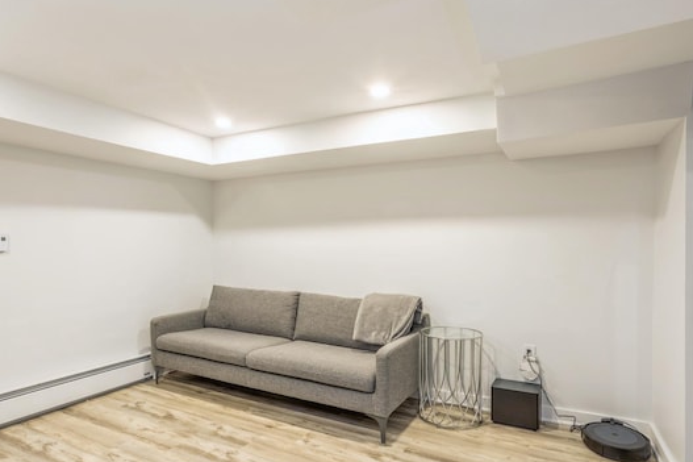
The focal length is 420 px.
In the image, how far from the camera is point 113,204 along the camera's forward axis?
3.66 m

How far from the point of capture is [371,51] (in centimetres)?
220

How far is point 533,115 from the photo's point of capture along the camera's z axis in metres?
2.47

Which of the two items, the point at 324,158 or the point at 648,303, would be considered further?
the point at 324,158

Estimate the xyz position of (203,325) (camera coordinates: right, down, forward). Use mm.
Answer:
(-1445, 958, 4136)

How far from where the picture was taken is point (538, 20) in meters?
1.49

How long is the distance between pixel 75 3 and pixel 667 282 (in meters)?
3.28

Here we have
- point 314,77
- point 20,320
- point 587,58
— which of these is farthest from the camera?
point 20,320

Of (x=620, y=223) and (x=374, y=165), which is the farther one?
(x=374, y=165)

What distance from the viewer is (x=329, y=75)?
98.0 inches

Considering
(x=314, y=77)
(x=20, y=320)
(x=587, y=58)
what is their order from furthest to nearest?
1. (x=20, y=320)
2. (x=314, y=77)
3. (x=587, y=58)

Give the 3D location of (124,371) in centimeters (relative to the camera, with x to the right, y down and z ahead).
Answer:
(-198, 126, 363)

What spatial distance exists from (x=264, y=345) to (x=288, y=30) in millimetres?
2417

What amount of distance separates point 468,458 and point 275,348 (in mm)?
1599

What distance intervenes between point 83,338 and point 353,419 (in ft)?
7.59

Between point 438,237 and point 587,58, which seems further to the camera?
point 438,237

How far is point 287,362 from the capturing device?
10.0 ft

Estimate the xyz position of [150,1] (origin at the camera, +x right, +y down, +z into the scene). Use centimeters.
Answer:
(-81, -94, 175)

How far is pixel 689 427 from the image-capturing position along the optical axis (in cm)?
205

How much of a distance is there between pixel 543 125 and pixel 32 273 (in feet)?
12.0

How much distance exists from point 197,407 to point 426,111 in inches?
111

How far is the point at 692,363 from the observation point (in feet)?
6.72

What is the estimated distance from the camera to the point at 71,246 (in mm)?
3332
